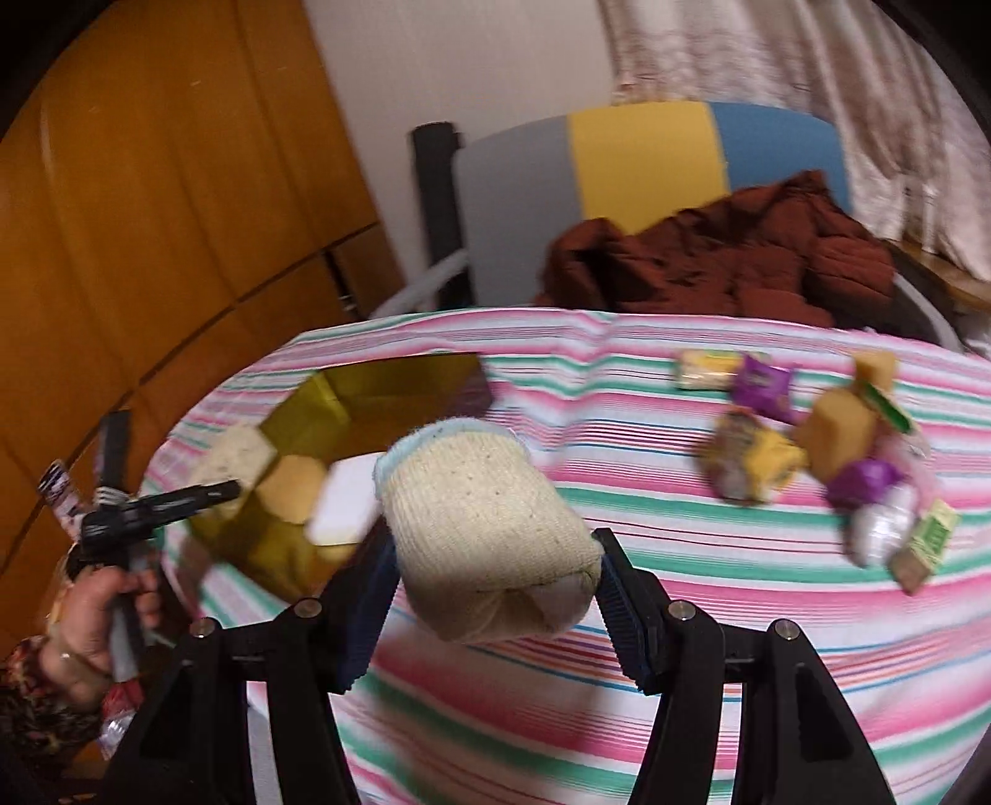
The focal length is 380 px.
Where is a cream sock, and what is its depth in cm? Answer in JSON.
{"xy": [497, 560], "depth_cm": 9.3}
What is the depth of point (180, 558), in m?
0.34
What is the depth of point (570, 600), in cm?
9.7
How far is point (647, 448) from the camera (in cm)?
28.8
